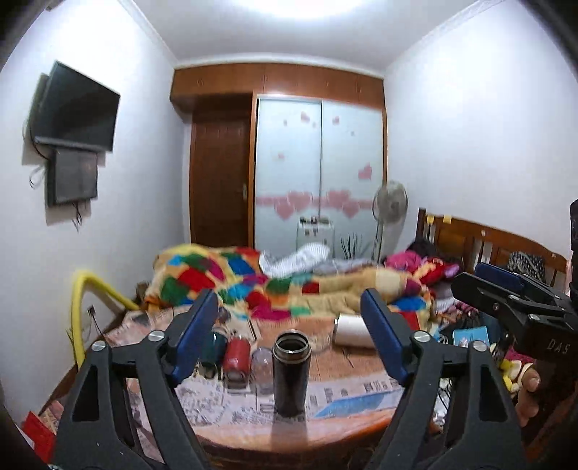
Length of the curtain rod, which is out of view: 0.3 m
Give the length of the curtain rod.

The curtain rod is 0.3 m long.

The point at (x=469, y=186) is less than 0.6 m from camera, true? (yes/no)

no

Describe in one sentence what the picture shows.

Black gripper fingers reach into view from both sides around a dark cylinder on a cluttered surface, with a bed under a colourful patterned cover and tall cupboards behind.

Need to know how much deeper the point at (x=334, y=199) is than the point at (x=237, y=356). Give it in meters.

1.962

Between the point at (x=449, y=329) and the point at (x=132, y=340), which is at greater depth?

point at (x=449, y=329)

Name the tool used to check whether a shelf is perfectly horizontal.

A spirit level

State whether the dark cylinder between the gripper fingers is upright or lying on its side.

Standing upright

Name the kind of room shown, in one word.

Bedroom

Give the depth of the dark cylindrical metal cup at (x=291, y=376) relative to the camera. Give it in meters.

0.300

